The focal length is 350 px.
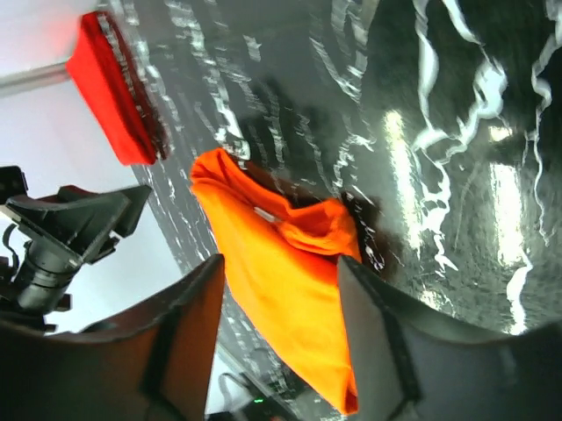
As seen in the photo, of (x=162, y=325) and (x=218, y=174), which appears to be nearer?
(x=162, y=325)

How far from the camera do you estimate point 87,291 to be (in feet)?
2.578

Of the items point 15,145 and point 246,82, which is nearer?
point 246,82

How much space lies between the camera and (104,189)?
0.778 metres

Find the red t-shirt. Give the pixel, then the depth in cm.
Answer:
(110,88), 49.4 cm

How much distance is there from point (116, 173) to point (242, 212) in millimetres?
599

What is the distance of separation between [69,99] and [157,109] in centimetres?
40.2

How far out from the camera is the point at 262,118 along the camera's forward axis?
10.58 inches

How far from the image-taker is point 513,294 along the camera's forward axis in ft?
0.551

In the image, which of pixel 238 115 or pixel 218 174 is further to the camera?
pixel 218 174

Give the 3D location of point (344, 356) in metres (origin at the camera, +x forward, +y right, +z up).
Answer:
(0.278, 0.049, -0.115)

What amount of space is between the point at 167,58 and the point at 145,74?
3.51 inches

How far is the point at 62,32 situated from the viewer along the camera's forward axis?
1.691 feet

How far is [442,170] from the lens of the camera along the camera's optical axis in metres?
0.168

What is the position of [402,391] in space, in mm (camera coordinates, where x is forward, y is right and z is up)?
(70, 24, -37)

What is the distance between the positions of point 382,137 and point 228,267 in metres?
0.269

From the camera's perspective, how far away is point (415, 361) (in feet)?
0.208

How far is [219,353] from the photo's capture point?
95.8 cm

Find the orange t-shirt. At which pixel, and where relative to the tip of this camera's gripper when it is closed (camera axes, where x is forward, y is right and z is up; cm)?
(290,290), offset (14.2, 0.7, -4.5)
